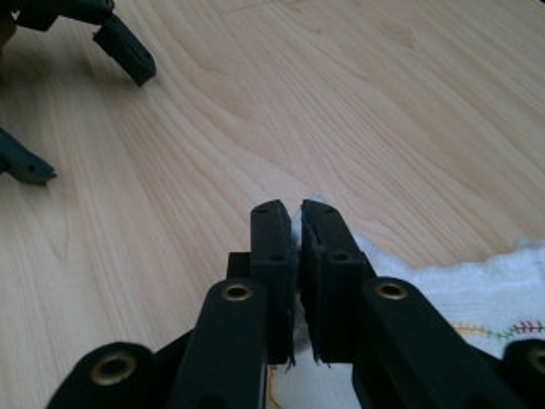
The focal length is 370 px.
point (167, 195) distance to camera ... 20.3 cm
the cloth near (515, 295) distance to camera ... 18.5 cm
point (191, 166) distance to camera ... 21.5 cm
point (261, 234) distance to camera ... 8.6 cm
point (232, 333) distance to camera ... 6.0 cm
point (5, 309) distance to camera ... 16.1 cm
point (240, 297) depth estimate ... 6.9 cm
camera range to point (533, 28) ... 34.4 cm
